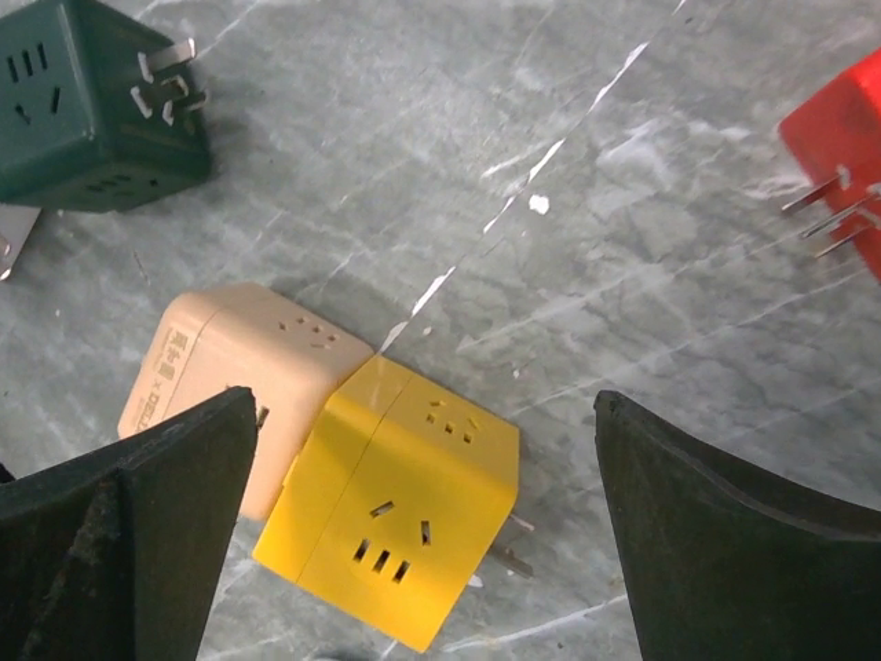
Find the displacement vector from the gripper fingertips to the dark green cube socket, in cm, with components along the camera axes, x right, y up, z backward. -10.9, 9.0, -3.6
